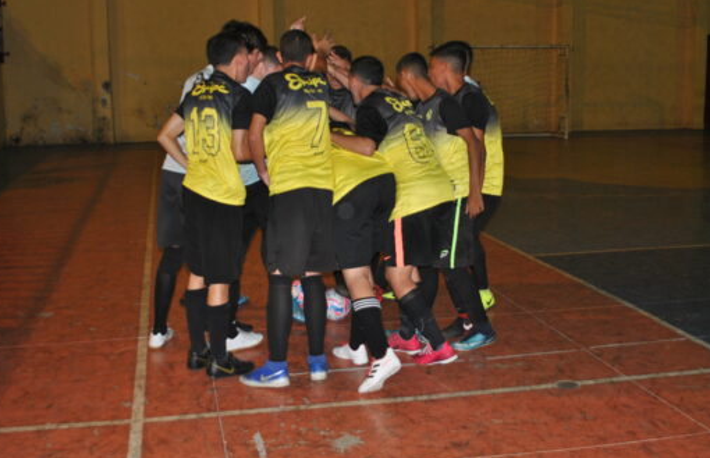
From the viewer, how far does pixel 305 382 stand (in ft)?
14.8

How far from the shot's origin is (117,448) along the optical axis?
3.69 m

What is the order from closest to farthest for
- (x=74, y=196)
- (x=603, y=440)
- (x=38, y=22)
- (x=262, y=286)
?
1. (x=603, y=440)
2. (x=262, y=286)
3. (x=74, y=196)
4. (x=38, y=22)

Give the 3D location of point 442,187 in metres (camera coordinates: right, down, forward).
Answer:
(0.50, -0.24, 4.70)

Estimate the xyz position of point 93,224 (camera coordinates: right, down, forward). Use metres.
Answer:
(-2.94, -0.05, 9.33)

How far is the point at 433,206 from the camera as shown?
467cm

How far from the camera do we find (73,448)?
3.70 metres

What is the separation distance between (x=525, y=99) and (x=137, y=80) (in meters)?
10.5

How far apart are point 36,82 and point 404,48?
9185 mm

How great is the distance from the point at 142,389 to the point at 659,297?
381cm

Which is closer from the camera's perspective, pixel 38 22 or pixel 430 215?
pixel 430 215

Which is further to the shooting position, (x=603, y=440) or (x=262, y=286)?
(x=262, y=286)

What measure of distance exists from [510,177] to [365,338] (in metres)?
9.63

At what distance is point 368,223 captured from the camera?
4.44 m

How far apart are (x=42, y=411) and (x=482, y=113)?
2.93 meters

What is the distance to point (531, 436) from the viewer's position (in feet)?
12.3

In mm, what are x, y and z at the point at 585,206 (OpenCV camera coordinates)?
(2952, -286, 10427)

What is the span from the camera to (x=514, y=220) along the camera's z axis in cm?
950

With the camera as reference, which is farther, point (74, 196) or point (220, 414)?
point (74, 196)

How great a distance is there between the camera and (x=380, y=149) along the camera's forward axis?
4667mm

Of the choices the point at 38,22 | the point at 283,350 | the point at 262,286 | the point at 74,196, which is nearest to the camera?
the point at 283,350

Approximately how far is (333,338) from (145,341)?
1193 mm

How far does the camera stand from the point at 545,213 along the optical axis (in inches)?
392
